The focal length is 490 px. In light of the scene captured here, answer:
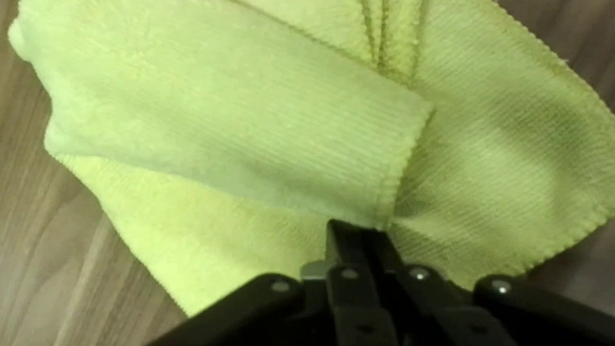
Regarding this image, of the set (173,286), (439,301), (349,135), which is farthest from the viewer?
(173,286)

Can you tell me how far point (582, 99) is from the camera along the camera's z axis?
0.15m

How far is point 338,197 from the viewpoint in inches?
5.79

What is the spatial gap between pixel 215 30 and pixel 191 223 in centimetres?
7.1

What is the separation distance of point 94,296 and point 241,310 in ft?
0.46

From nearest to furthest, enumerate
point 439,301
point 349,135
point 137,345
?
1. point 439,301
2. point 349,135
3. point 137,345

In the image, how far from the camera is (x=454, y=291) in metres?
0.12

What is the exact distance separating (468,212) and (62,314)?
0.611 feet

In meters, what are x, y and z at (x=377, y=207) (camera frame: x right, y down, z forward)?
(0.020, 0.010, 0.144)

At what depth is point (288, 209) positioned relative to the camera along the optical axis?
0.553 ft

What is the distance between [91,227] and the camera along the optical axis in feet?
0.71

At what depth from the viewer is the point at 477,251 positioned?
0.507 feet

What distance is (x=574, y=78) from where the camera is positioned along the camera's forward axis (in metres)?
0.15

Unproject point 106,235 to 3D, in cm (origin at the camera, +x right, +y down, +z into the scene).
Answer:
(-9.1, 2.8, 21.5)

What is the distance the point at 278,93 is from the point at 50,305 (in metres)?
0.16

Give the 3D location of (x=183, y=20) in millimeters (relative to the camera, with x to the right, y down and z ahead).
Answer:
(-39, -48, 154)

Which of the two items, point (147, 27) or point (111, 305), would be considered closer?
point (147, 27)

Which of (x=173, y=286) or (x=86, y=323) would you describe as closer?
(x=173, y=286)

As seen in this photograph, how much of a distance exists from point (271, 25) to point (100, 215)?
12.2 cm

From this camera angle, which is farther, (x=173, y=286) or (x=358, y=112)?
(x=173, y=286)

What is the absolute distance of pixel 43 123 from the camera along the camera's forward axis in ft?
0.74

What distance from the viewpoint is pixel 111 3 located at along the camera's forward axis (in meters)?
0.16

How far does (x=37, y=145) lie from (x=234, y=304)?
168 millimetres
